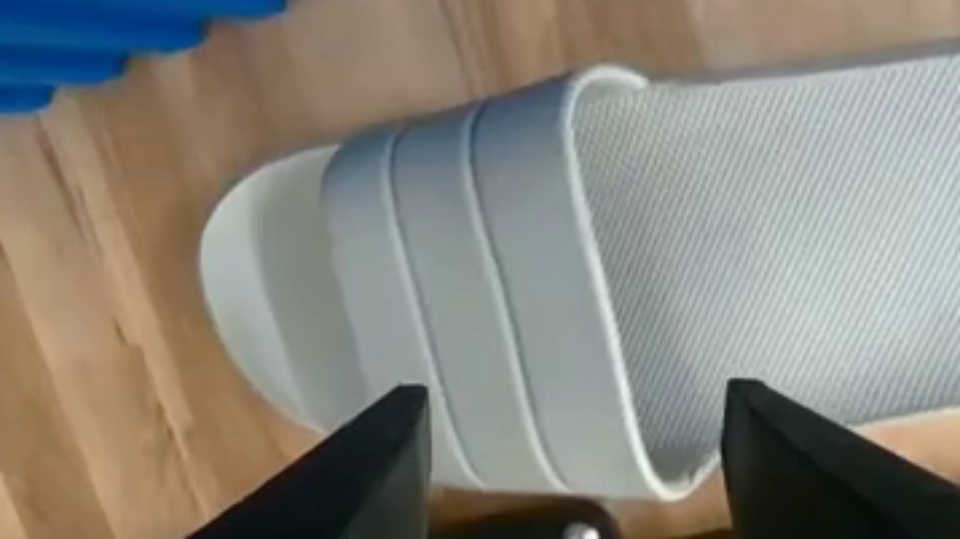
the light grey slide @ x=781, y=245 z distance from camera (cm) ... 21.8
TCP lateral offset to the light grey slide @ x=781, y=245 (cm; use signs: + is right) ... 5.8
